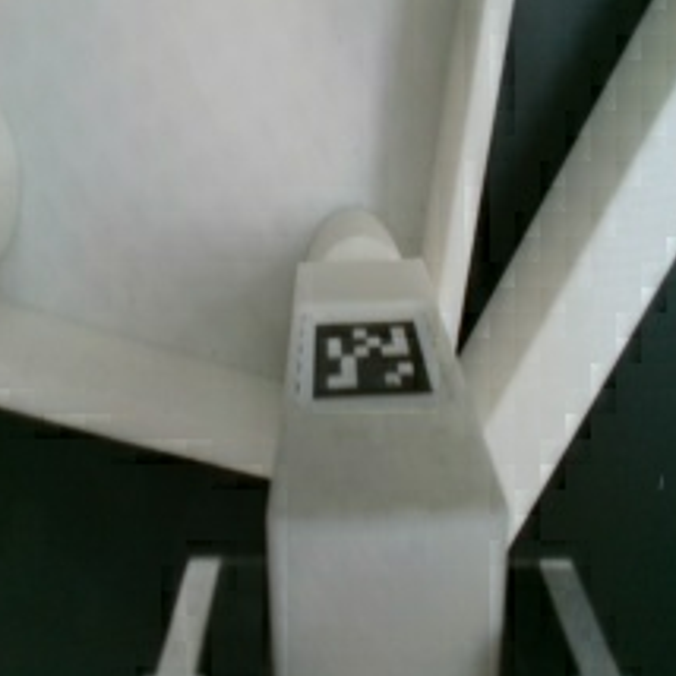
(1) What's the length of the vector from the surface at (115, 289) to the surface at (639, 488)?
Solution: around 18.0 centimetres
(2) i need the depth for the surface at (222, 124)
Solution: around 14.6 centimetres
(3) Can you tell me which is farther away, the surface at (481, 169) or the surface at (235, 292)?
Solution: the surface at (235, 292)
